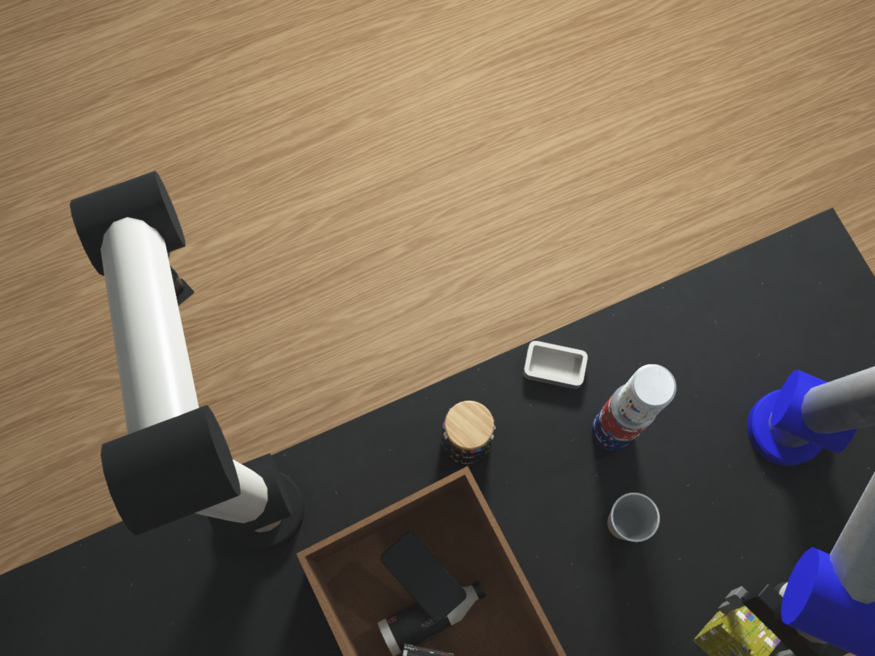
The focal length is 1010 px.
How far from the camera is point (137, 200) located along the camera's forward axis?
128.0 centimetres

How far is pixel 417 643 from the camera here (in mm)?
1695

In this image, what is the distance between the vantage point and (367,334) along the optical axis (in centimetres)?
283.5

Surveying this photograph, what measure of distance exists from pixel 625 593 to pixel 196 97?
203.1cm

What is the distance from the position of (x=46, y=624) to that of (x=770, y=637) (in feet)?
3.83

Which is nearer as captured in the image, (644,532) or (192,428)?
(192,428)

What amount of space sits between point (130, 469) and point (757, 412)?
45.18 inches

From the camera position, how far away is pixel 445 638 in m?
1.70

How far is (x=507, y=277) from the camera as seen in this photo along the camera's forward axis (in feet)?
9.46

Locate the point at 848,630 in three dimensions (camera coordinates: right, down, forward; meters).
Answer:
(0.484, 0.356, 1.194)

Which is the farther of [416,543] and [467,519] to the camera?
[467,519]

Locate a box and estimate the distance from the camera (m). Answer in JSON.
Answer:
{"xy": [736, 635], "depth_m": 1.482}

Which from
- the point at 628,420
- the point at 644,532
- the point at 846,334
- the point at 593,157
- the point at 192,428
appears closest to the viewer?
the point at 192,428

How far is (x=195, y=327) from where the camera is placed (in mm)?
2837

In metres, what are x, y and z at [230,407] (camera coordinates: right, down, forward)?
(-0.568, 0.217, 2.775)

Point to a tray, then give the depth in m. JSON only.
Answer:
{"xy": [555, 364], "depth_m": 1.831}

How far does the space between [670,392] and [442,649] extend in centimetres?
59.5

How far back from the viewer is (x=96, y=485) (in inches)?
106.81

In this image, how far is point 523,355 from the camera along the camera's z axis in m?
1.84
